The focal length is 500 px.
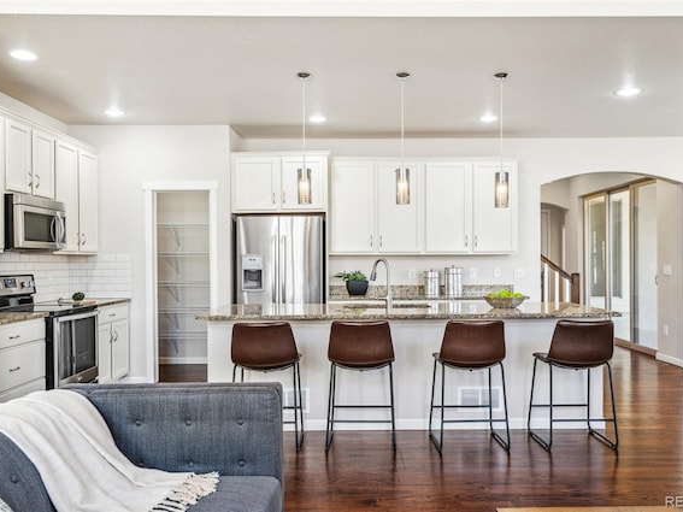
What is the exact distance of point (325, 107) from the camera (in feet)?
15.4

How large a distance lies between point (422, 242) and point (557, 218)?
5393 millimetres

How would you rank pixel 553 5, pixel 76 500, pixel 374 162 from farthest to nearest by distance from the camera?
pixel 374 162
pixel 553 5
pixel 76 500

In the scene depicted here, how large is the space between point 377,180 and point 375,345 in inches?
105

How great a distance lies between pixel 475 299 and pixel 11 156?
178 inches

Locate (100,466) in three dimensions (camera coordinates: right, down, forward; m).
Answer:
(-0.87, 0.76, 1.85)

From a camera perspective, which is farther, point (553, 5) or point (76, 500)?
point (553, 5)

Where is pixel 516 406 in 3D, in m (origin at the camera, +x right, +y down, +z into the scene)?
(1.36, 1.17, 3.88)

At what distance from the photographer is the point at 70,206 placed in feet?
16.0

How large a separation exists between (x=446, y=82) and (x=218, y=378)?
116 inches

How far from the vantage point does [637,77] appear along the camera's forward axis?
3849mm

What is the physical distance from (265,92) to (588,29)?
97.5 inches

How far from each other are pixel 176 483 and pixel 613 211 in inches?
300

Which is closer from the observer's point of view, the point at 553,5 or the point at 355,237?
the point at 553,5

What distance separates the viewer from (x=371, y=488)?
2892 mm

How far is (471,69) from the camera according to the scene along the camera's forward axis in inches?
146

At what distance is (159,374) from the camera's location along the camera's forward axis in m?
5.91

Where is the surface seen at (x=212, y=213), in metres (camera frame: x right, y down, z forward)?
(-1.37, -0.45, 5.41)

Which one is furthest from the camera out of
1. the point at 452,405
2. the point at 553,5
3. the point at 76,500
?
the point at 452,405

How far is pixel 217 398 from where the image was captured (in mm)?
2131

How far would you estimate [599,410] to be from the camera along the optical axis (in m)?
3.88

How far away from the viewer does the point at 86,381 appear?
4.38 meters

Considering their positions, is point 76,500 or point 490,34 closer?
point 76,500
